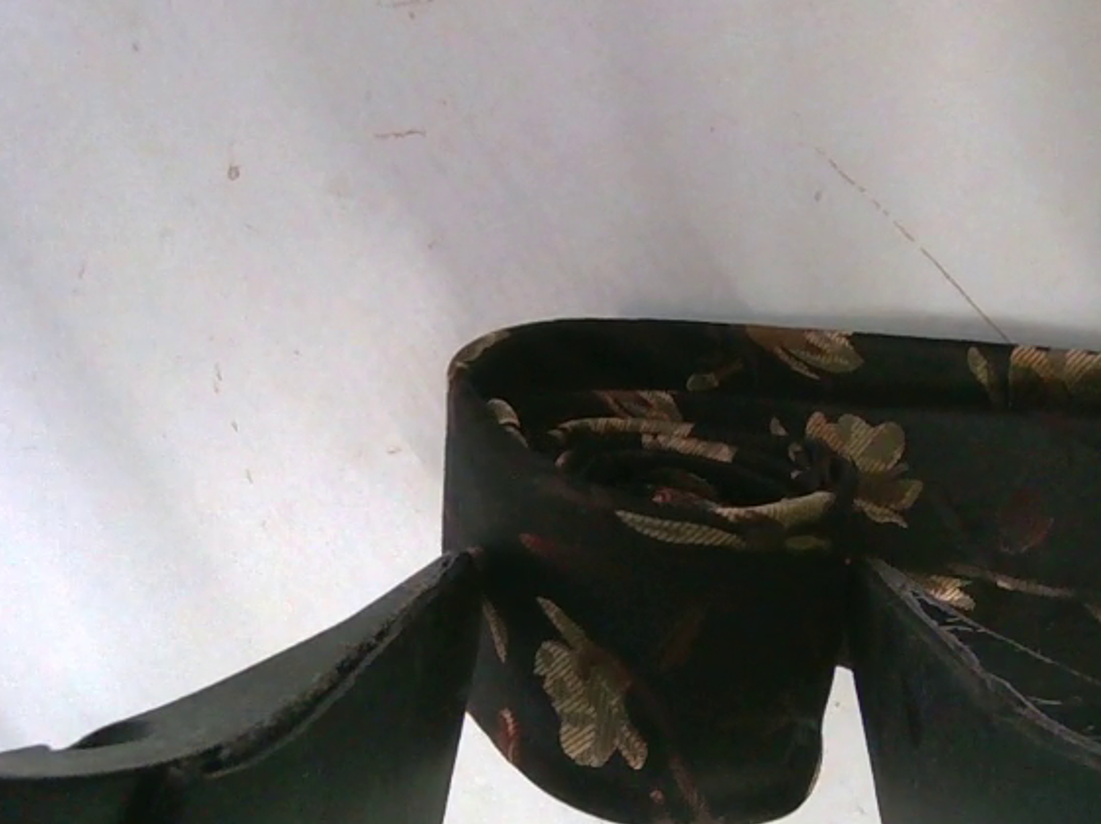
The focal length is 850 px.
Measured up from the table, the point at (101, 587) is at 0.0 inches.
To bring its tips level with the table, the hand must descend 1.8 inches.
